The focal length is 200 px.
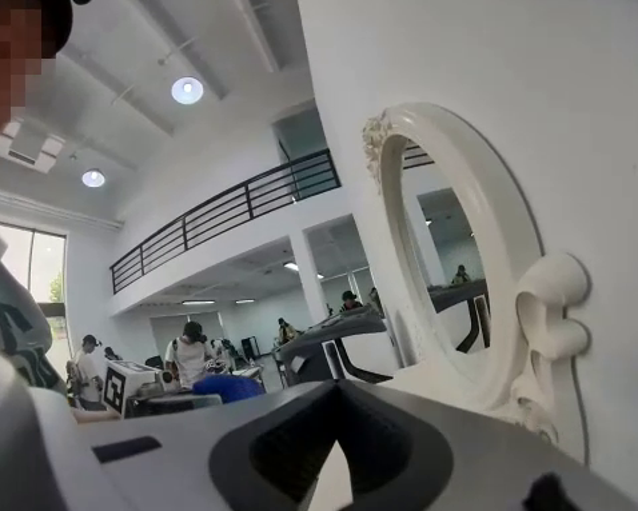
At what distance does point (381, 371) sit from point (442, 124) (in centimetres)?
109.1

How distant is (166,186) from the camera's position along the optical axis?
12.043 feet

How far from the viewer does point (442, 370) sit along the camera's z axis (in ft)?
1.444

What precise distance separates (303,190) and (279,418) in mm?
3156

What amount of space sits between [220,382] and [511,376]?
1.115 feet

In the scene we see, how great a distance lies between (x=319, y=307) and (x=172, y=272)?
2859 millimetres

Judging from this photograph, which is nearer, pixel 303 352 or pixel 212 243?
pixel 303 352

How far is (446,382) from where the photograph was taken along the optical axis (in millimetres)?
413

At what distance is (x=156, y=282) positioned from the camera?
11.352ft

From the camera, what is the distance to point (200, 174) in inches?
138.68

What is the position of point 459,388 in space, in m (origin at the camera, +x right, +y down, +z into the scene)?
(0.314, 0.293, 0.330)

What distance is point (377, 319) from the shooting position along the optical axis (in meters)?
1.076

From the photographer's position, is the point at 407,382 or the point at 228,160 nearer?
the point at 407,382

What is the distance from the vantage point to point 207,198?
3427 mm

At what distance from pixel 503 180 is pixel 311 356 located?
3.439 ft

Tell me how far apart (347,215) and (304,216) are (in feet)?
1.920

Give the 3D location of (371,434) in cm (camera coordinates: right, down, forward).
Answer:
(2.1, 7.3, 6.2)

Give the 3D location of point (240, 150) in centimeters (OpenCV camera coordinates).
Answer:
(-140.5, -190.8, 342.2)

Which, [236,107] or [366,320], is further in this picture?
[236,107]

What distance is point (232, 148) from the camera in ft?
11.333

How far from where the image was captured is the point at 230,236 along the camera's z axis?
10.144 feet

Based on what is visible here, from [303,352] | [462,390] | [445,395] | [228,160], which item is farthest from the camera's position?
[228,160]

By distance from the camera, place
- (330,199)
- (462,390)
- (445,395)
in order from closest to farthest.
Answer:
(462,390) < (445,395) < (330,199)
